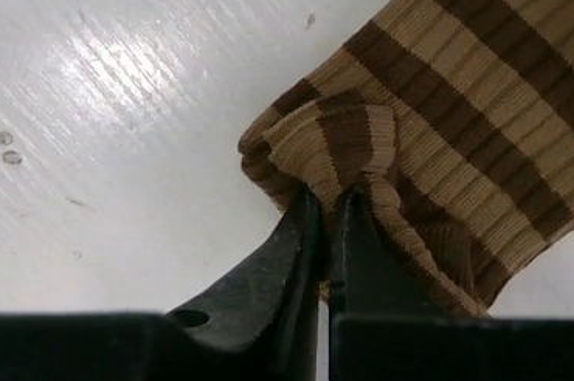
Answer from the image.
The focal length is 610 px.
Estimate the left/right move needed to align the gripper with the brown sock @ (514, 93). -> Right 4.7 centimetres.
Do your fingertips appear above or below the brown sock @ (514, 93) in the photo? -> Below.
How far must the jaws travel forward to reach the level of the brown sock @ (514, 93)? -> 2.8 centimetres.
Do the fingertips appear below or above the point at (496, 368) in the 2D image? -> Above.
